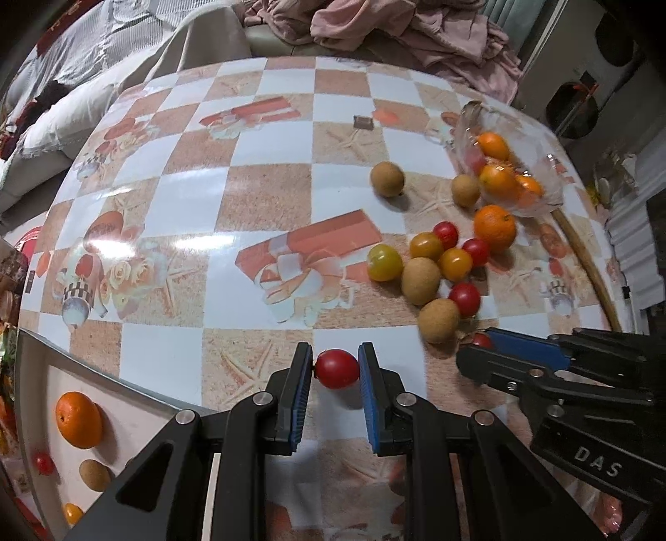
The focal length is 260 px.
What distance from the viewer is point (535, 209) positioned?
0.170m

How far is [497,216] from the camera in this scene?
0.156m

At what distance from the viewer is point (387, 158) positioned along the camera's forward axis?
198 millimetres

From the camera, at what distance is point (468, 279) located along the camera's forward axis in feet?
0.548

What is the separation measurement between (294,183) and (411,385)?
6.22 inches

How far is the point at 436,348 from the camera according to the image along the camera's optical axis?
0.148 metres

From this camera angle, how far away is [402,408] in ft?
0.242

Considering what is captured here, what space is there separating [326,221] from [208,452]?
0.484 ft

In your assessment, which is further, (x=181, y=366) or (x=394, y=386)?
(x=181, y=366)

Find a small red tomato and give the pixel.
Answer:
(43, 463)

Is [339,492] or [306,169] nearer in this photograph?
[339,492]

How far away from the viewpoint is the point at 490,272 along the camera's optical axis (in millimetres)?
172

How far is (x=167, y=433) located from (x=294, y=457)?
0.085 metres

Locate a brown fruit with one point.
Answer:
(95, 475)

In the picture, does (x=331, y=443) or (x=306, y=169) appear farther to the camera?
(x=306, y=169)

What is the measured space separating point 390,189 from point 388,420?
0.148m

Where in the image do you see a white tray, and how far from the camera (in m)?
(137, 420), 0.106 m

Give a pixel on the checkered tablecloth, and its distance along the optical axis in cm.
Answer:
[266, 183], 17.5 cm

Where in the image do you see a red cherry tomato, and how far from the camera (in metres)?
[337, 368], 0.113 metres

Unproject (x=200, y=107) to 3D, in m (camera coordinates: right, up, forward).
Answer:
(-0.150, 0.196, 0.206)

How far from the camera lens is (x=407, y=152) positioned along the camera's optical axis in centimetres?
20.5

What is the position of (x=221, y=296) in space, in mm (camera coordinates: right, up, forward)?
(-69, -7, 144)
